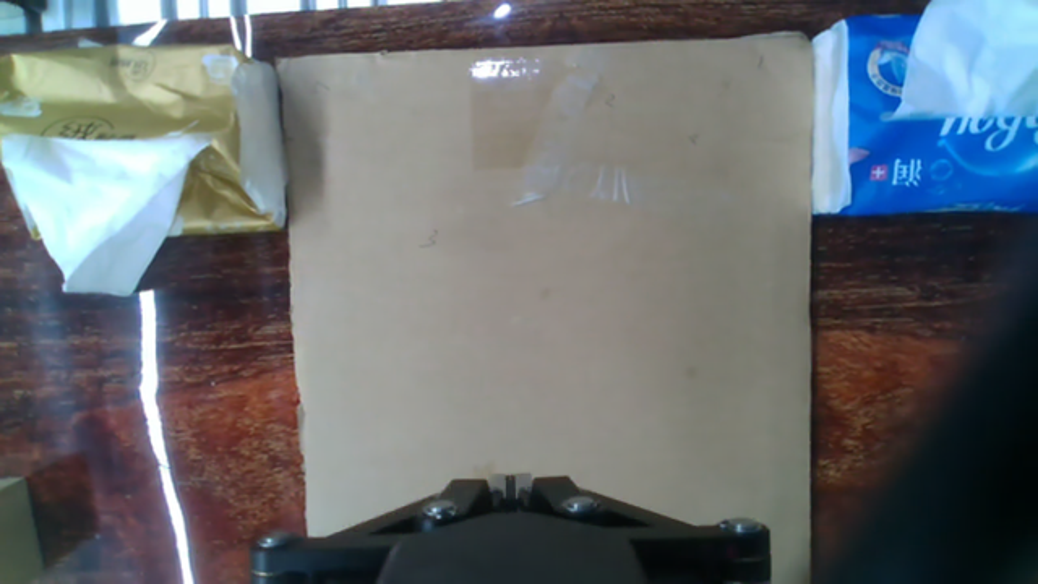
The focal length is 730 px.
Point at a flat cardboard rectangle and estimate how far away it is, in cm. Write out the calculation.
Location: (552, 278)
Opposite edges: (291, 309), (808, 309)
Size in pixels = 808 - 291 = 517 px
True size ≈ 28.9 cm
Distance = focal length × true size / size in pixels = 730 × 28.9 / 517 = 40.8 cm
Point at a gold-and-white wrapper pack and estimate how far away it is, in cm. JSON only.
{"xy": [132, 146], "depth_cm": 35.6}
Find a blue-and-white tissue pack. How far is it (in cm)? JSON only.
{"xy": [925, 112], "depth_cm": 35.0}
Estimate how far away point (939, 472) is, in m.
0.41
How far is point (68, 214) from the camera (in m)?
0.38
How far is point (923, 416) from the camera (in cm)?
41.2
